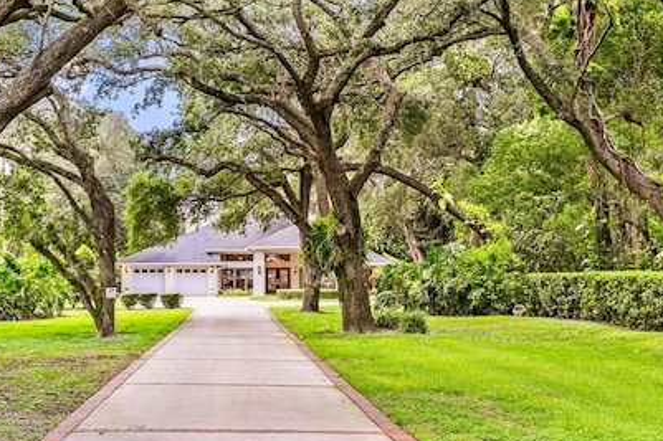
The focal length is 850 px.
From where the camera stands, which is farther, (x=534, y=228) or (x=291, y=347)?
(x=534, y=228)

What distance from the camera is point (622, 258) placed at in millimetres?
25394

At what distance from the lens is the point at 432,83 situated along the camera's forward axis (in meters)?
23.6

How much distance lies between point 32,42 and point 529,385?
13396 millimetres

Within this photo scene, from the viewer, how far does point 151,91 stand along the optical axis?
21.0m

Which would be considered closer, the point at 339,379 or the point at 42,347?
the point at 339,379

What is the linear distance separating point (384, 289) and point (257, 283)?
26200mm

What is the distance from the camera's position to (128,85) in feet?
65.7

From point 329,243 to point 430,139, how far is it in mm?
11341

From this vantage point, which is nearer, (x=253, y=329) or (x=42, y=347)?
(x=42, y=347)

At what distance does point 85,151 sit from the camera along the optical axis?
19382mm

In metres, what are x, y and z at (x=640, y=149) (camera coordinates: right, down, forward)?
(8.47, -1.93, 24.11)

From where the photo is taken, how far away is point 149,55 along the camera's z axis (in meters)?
18.7

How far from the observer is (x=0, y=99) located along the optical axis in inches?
489

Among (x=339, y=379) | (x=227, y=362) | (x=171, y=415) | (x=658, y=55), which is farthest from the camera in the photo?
(x=658, y=55)

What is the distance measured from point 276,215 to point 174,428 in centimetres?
2778

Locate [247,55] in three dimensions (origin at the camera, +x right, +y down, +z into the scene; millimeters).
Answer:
(-1768, -3443, 17792)

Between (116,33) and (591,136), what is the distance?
409 inches

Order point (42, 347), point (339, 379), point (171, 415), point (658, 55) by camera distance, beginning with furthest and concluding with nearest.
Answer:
point (658, 55), point (42, 347), point (339, 379), point (171, 415)

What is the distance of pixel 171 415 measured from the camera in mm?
8583

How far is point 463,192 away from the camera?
3376 cm

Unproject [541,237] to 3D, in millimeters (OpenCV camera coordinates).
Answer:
(6595, 539, 27296)

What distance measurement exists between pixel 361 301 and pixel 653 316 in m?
6.26
